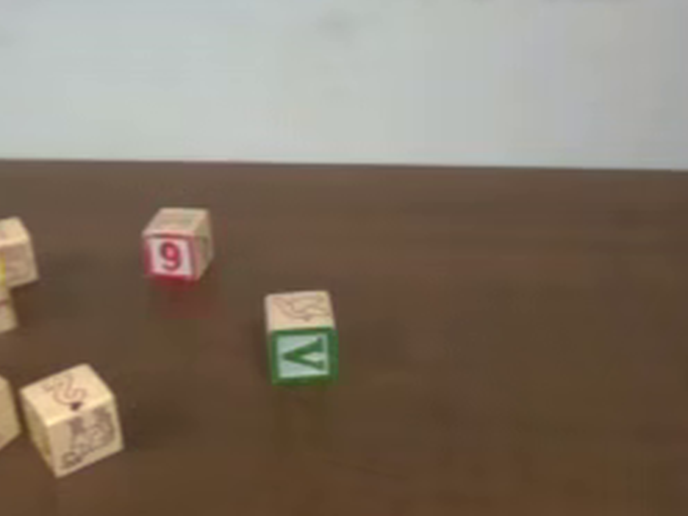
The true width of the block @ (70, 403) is 3.8 cm.
